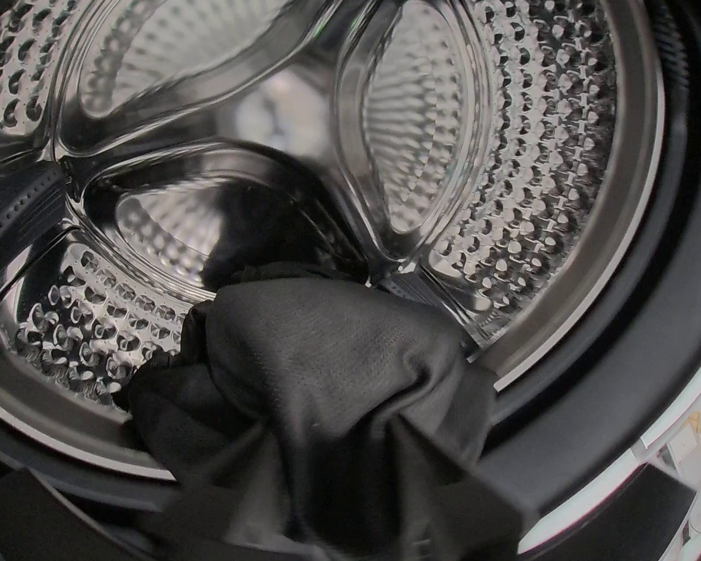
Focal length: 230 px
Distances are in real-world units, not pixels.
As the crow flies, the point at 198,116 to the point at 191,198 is 7.7 cm.
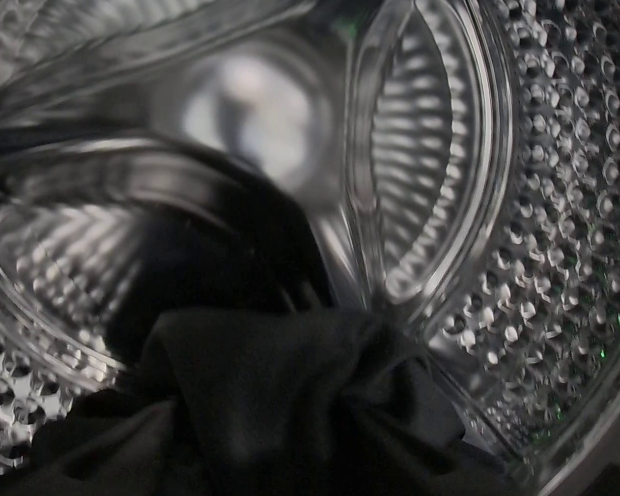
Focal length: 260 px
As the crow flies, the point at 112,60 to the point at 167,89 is 3.7 cm.
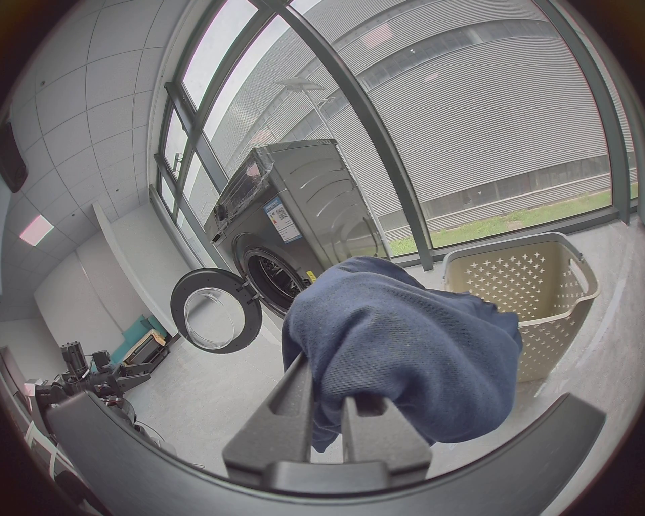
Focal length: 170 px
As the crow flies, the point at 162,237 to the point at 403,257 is 452.6 cm.
